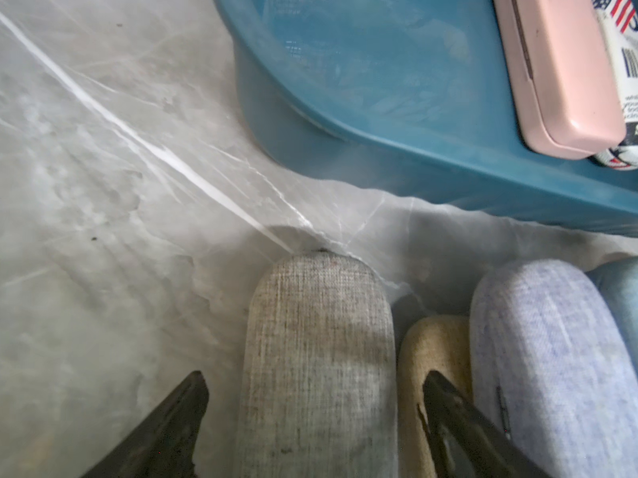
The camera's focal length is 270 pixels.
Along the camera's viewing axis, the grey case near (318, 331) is 95 millimetres out.
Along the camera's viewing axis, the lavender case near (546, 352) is 88 millimetres out.
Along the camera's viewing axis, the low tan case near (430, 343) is 122 millimetres out.
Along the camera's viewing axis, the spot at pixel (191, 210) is 120 millimetres out.
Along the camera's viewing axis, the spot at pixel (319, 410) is 90 millimetres out.
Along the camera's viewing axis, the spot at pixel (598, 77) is 187 millimetres out.
